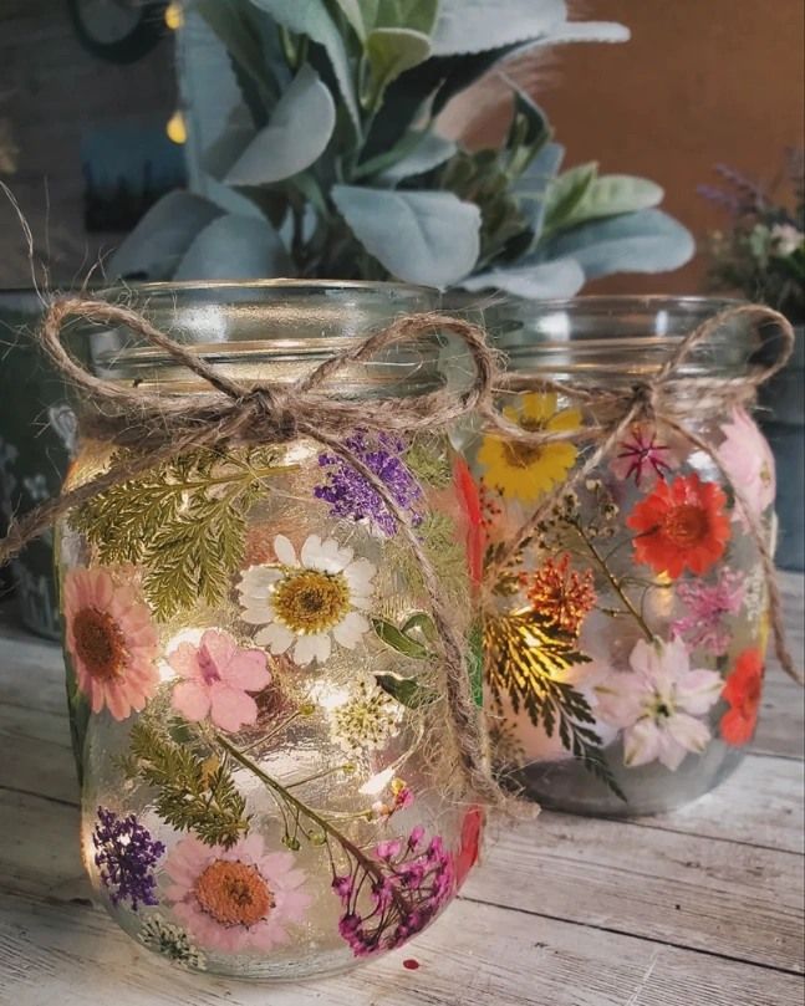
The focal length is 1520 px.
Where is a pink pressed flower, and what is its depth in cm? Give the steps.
Pixel: (110, 641)
Endpoints: (90, 570), (130, 715)
Size in pixels = √((130 − 90)² + (715 − 570)²) = 150 px
True size ≈ 2.9 cm
Distance = focal length × true size ÷ size in pixels = 1520 × 2.9 ÷ 150 = 29.4 cm
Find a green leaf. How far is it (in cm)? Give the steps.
Pixel: (625, 244)
Endpoints: (540, 249), (693, 241)
Size in pixels = √((693 − 540)² + (249 − 241)²) = 153 px
True size ≈ 4.5 cm
Distance = focal length × true size ÷ size in pixels = 1520 × 4.5 ÷ 153 = 44.7 cm
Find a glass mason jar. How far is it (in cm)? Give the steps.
Pixel: (268, 655)
Endpoints: (268, 282), (268, 974)
Size in pixels = 974 − 282 = 692 px
True size ≈ 13.0 cm
Distance = focal length × true size ÷ size in pixels = 1520 × 13.0 ÷ 692 = 28.6 cm
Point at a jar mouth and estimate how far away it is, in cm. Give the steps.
Pixel: (268, 332)
Endpoints: (81, 327), (437, 337)
Size in pixels = √((437 − 81)² + (337 − 327)²) = 356 px
True size ≈ 6.6 cm
Distance = focal length × true size ÷ size in pixels = 1520 × 6.6 ÷ 356 = 28.2 cm
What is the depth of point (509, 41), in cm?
39.8
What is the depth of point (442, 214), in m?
0.389
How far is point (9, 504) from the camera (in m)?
0.375
